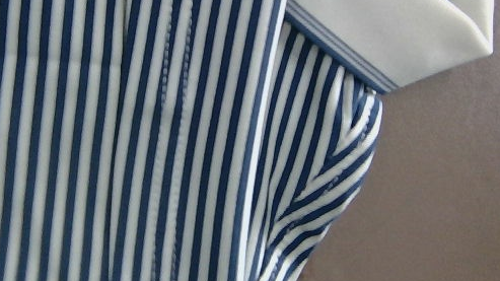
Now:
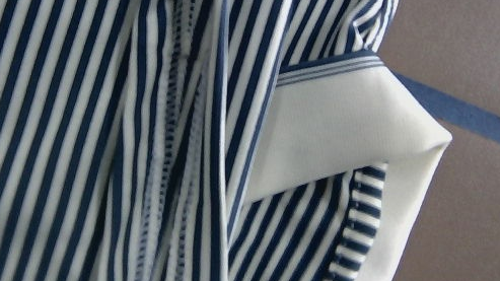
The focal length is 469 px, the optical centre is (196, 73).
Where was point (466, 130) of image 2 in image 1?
out of view
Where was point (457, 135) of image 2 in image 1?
out of view
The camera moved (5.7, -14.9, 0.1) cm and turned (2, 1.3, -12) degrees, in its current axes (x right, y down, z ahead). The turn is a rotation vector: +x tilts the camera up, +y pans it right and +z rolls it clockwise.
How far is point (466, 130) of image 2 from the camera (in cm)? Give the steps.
In image 1: out of view, so can't triangulate
Depth ≈ 18.2 cm
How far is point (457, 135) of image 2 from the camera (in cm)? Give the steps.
In image 1: out of view, so can't triangulate
Depth ≈ 18.1 cm
